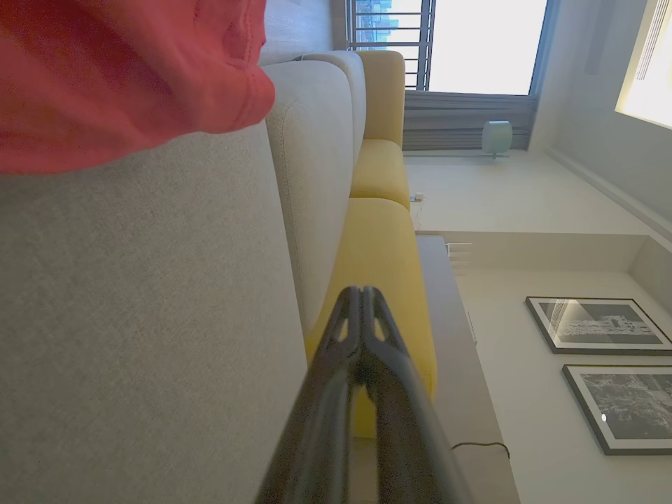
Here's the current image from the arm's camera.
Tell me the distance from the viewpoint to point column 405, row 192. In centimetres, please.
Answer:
172.5 centimetres or so.
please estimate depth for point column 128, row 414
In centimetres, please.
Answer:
Close to 17.8 centimetres.
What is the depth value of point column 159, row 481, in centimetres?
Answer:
20.5 centimetres from the camera.
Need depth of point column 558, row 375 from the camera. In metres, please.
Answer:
The camera is 1.403 metres from point column 558, row 375.
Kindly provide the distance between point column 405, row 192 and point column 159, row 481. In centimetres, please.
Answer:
My estimate is 164.7 centimetres.
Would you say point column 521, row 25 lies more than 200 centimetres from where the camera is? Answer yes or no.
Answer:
yes
